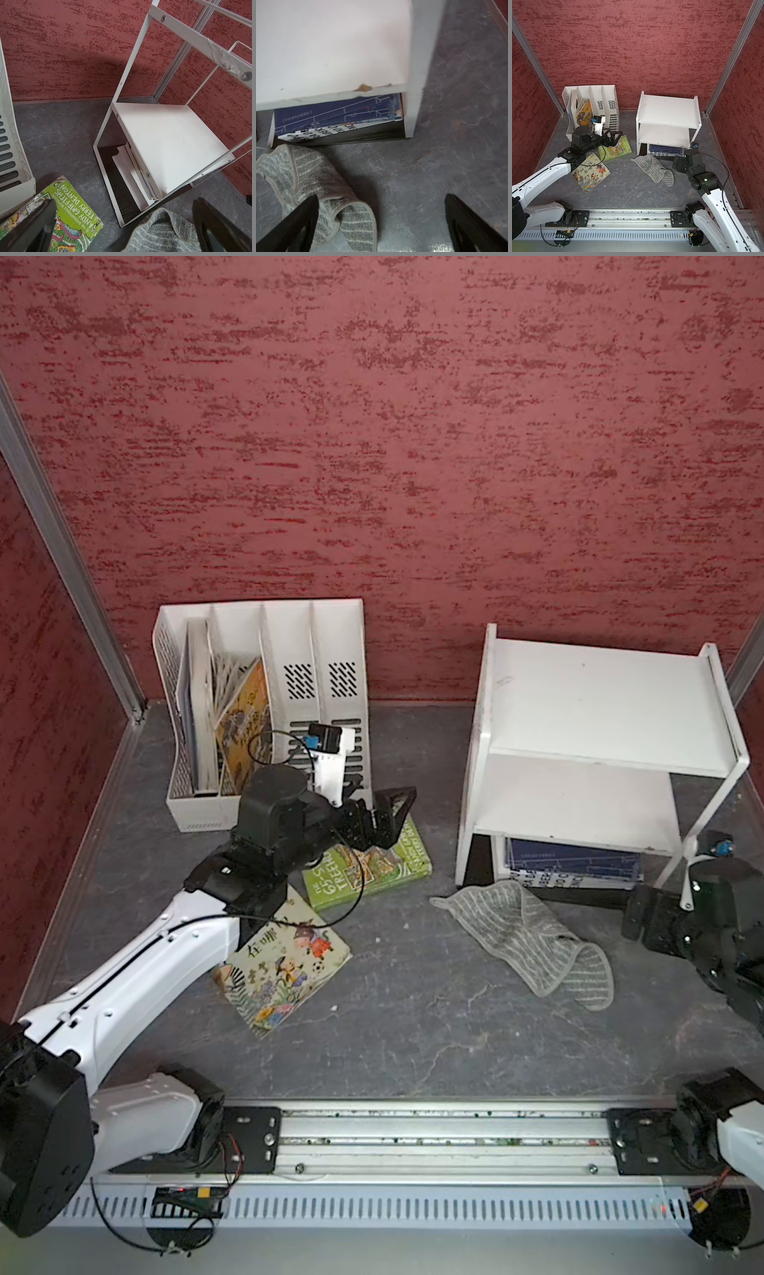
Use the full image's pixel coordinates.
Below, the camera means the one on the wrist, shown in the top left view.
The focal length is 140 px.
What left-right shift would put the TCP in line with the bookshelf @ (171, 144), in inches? 3.9 to the right
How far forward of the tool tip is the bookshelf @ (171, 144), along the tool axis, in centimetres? 18.8
